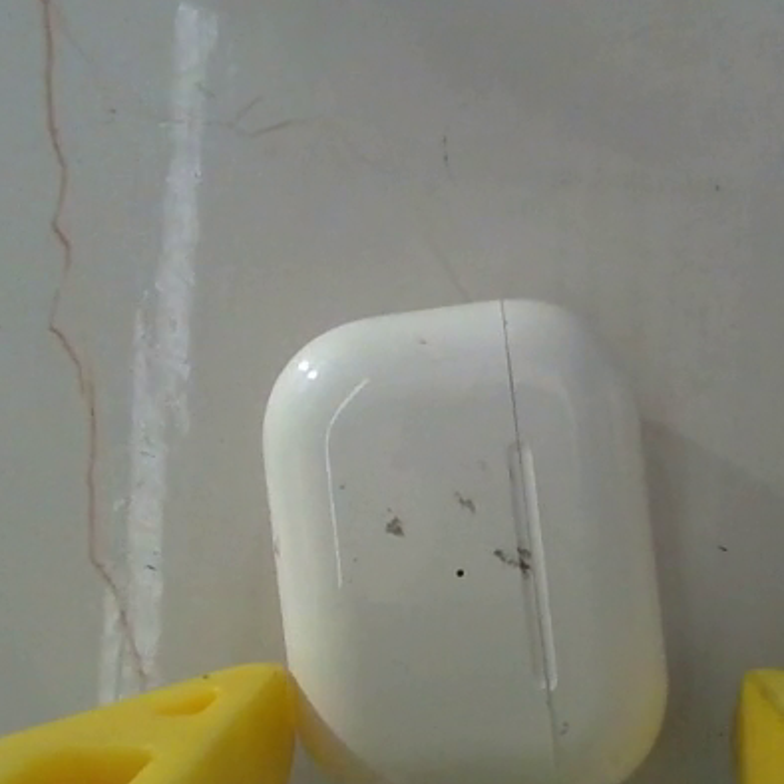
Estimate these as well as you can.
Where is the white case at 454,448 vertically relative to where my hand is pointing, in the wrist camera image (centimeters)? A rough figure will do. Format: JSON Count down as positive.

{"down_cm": -3}

